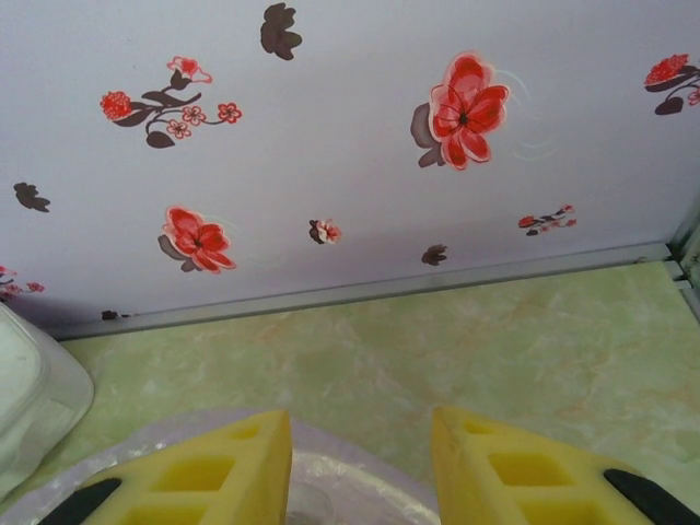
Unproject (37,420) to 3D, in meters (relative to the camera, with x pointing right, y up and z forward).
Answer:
(-0.355, -0.177, 0.474)

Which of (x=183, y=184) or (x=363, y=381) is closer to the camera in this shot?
(x=183, y=184)

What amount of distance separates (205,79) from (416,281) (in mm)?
344

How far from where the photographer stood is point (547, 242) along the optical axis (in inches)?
20.96

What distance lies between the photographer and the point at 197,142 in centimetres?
40.6

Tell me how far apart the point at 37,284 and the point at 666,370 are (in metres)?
0.768

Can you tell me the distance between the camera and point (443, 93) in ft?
1.225

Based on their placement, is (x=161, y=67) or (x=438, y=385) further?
(x=438, y=385)

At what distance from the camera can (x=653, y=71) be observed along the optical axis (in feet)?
1.183

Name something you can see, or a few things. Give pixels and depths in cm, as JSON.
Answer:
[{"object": "white rounded case", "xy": [26, 394], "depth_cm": 45.9}]

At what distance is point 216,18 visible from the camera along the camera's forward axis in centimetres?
32.0

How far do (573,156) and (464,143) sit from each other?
117mm

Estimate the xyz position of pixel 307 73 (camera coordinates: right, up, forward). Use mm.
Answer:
(-38, 159, 356)

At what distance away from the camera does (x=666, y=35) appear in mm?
338

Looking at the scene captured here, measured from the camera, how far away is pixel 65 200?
18.03 inches

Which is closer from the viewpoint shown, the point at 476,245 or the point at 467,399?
the point at 467,399

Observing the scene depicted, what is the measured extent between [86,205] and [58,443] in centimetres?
29.7

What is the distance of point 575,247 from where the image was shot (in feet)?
1.777
